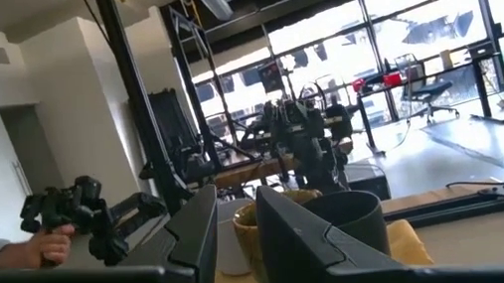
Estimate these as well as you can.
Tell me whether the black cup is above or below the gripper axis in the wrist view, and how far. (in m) Down by 0.102 metres
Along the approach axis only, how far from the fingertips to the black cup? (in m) 0.160 metres
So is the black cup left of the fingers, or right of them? Right
